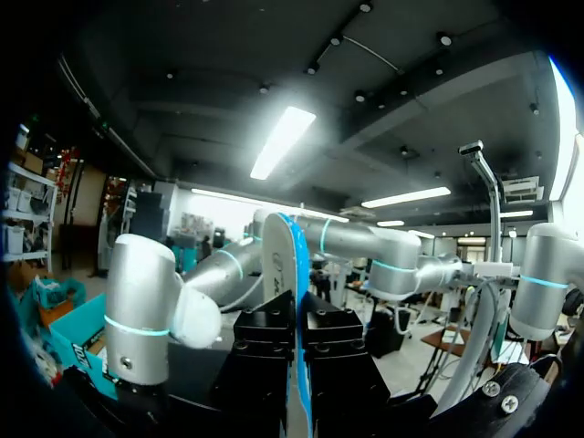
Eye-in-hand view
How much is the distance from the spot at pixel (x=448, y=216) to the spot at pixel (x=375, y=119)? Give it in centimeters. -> ~553.9 cm
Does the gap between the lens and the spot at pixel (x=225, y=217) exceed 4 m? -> Yes
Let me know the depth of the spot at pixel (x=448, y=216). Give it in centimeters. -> ~529.1 cm
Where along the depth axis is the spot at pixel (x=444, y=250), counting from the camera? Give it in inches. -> ~216.8 in
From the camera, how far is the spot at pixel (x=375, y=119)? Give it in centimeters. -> ~204.5 cm
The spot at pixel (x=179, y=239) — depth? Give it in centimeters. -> ~171.5 cm
